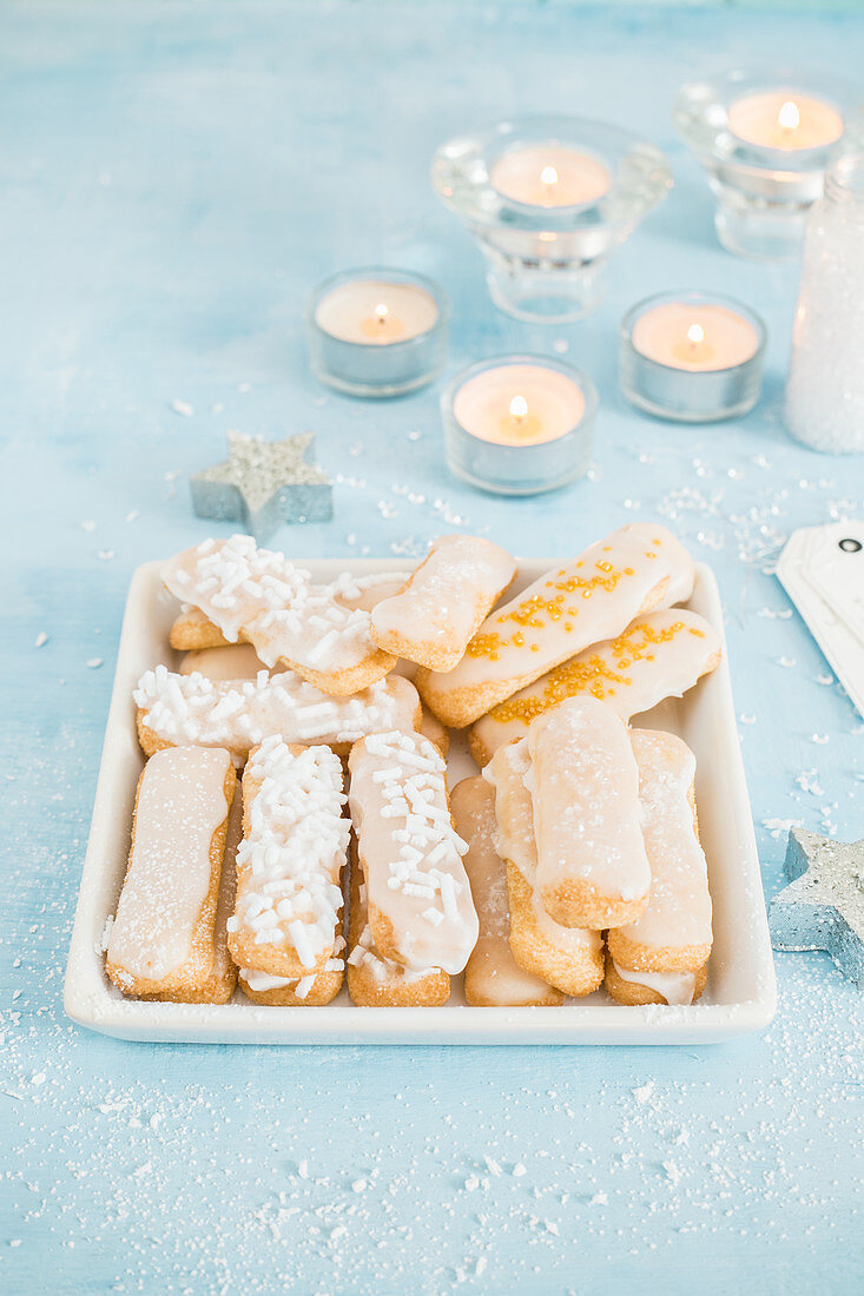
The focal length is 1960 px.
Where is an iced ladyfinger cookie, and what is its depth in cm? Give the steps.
Pixel: (265, 711)
Endpoints: (138, 711), (417, 711)
Size in the image = 417 - 138 = 279 px
Real size ~ 6.9 cm
Depth = focal length * real size / size in the image = 1960 * 6.9 / 279 = 48.5 cm
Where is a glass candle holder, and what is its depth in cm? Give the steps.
Pixel: (549, 205)
Endpoints: (472, 231), (668, 169)
Size in the image = sqrt((668 - 472)**2 + (231 - 169)**2) = 206 px
Real size ~ 6.9 cm
Depth = focal length * real size / size in the image = 1960 * 6.9 / 206 = 65.7 cm
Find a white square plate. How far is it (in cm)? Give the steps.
Pixel: (453, 1020)
Endpoints: (85, 870), (764, 906)
Size in the image = sqrt((764 - 85)**2 + (906 - 870)**2) = 680 px
Real size ~ 15.6 cm
Depth = focal length * real size / size in the image = 1960 * 15.6 / 680 = 45.0 cm
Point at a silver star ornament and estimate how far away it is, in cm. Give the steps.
Pixel: (263, 484)
Endpoints: (191, 489), (330, 482)
Size in the image = sqrt((330 - 191)**2 + (489 - 482)**2) = 139 px
Real size ~ 4.1 cm
Depth = focal length * real size / size in the image = 1960 * 4.1 / 139 = 57.8 cm
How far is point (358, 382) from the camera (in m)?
0.628
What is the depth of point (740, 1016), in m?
0.436
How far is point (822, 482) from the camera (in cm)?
59.8
